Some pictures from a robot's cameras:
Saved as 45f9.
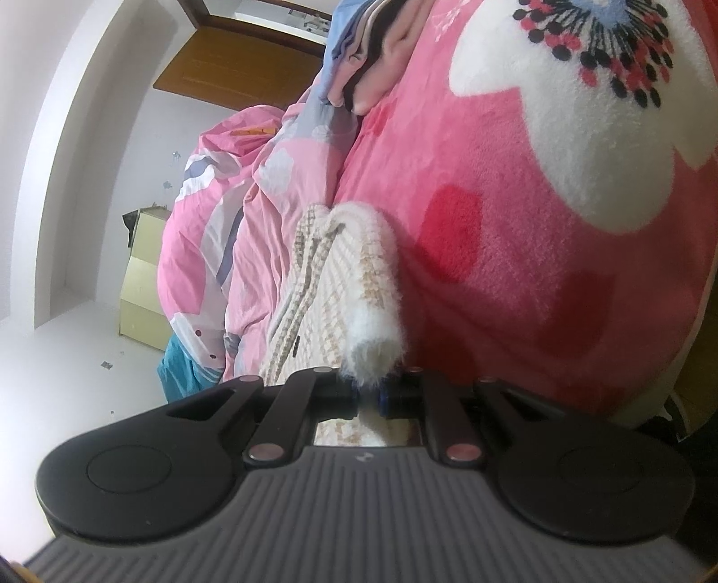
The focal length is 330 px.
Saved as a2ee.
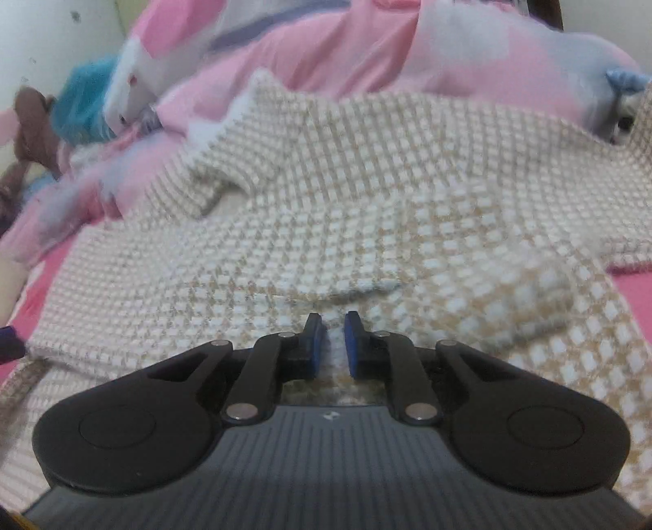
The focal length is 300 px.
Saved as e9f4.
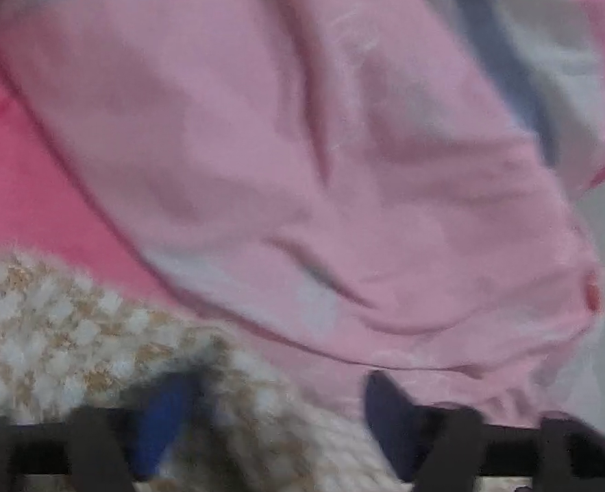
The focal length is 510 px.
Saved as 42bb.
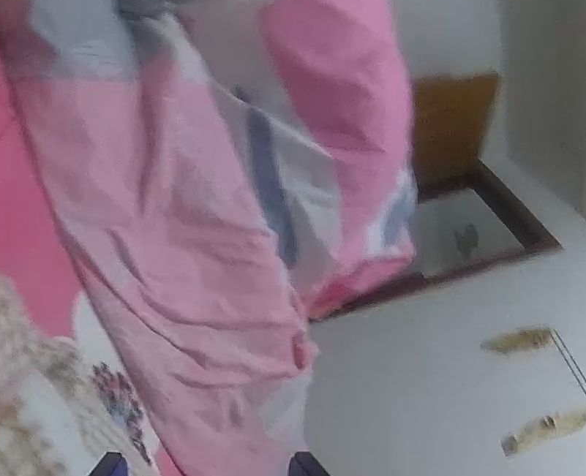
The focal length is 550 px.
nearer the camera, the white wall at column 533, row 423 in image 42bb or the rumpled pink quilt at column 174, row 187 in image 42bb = the rumpled pink quilt
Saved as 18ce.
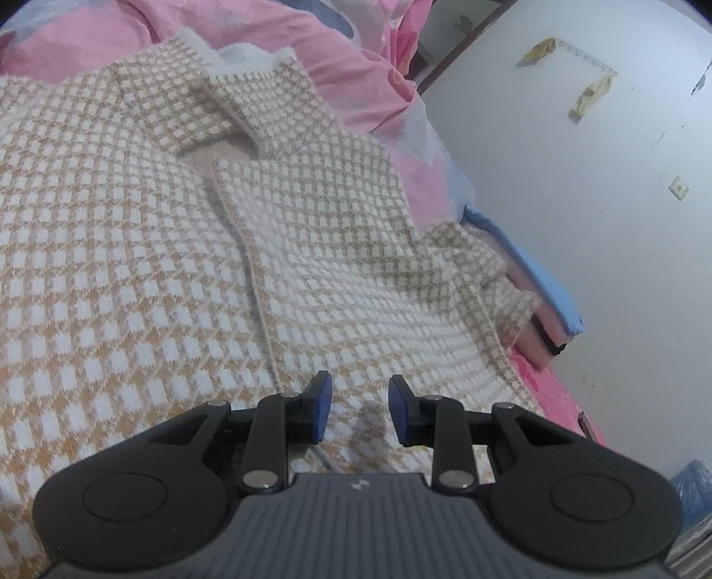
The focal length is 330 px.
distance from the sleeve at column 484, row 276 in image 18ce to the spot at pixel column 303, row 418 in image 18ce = 31.2 cm
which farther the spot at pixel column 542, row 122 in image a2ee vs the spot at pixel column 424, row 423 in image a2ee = the spot at pixel column 542, row 122 in image a2ee
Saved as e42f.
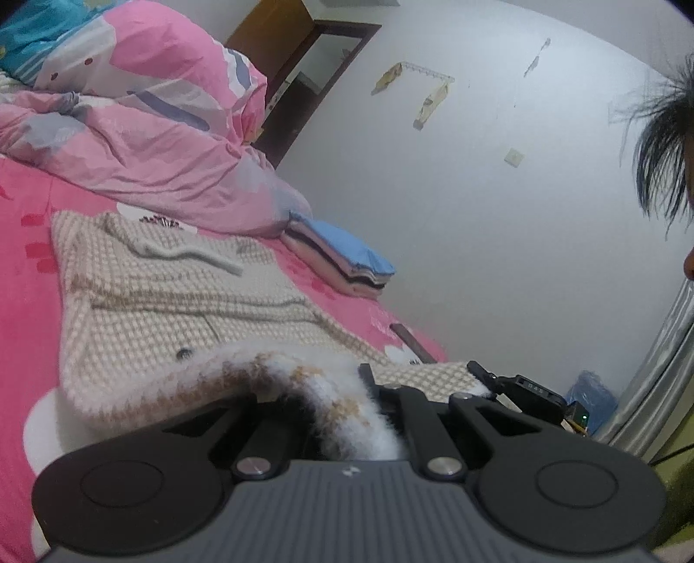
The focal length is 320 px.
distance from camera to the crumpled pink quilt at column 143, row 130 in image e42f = 56.8 cm
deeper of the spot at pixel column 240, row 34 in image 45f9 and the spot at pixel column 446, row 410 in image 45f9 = the spot at pixel column 240, row 34 in image 45f9
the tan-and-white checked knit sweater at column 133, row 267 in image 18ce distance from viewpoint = 12.0 cm
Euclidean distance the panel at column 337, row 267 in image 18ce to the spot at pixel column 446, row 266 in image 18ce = 13.5 cm
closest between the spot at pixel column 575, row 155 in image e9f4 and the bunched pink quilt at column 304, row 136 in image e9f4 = the bunched pink quilt at column 304, row 136 in image e9f4
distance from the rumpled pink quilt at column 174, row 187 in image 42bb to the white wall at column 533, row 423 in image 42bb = 170.4 cm
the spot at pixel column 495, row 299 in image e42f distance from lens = 145.7 cm
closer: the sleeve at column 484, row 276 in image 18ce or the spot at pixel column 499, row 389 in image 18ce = the spot at pixel column 499, row 389 in image 18ce
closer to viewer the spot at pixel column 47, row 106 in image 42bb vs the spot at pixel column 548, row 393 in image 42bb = the spot at pixel column 47, row 106 in image 42bb
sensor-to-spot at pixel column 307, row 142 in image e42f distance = 213.0 cm
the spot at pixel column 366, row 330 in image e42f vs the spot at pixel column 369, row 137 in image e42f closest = the spot at pixel column 366, row 330 in image e42f
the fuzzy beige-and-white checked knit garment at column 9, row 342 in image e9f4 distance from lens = 11.0 cm
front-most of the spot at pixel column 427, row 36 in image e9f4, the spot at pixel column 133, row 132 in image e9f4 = the spot at pixel column 133, row 132 in image e9f4
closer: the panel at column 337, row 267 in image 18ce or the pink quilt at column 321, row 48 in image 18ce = the panel
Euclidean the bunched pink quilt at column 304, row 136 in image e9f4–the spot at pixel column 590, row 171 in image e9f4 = 35.5 cm
